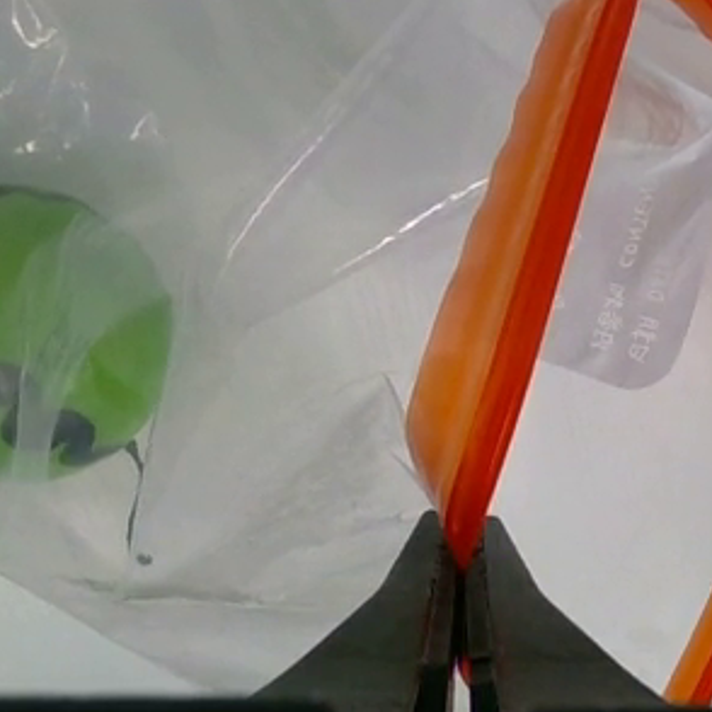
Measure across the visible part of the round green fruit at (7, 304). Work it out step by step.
Actual span ≈ 8.8 cm
Edges: (7, 190), (7, 475)
Span in the image = 475 - 190 = 285 px
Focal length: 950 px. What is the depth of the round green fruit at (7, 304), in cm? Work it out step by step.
Depth = focal length * actual span / span in the image = 950 * 8.8 / 285 = 29.3 cm
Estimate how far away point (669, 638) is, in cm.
42.4
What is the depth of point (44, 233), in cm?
28.9
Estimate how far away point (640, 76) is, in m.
0.335
